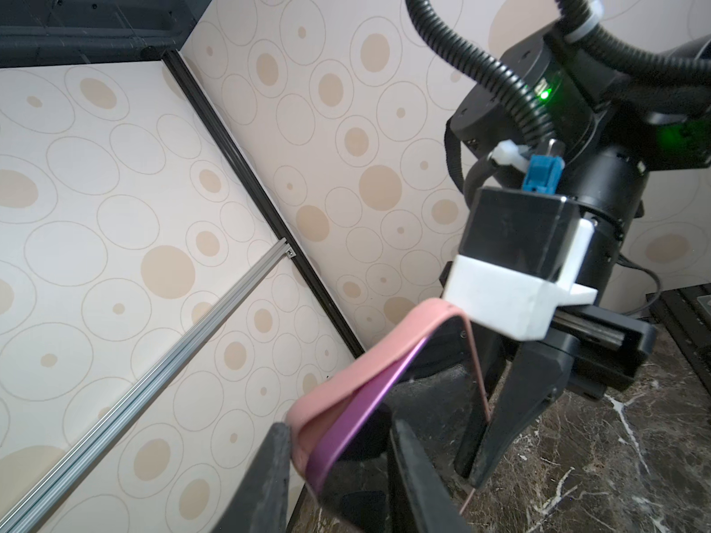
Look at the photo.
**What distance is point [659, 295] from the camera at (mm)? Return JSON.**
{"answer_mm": 624}

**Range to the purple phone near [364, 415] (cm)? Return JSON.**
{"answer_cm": 8.6}

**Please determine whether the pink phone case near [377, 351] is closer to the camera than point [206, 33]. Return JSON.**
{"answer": true}

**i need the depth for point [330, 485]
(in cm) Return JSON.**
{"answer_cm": 8.1}

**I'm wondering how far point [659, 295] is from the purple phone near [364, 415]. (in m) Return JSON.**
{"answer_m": 0.803}

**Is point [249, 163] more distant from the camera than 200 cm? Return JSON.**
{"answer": false}

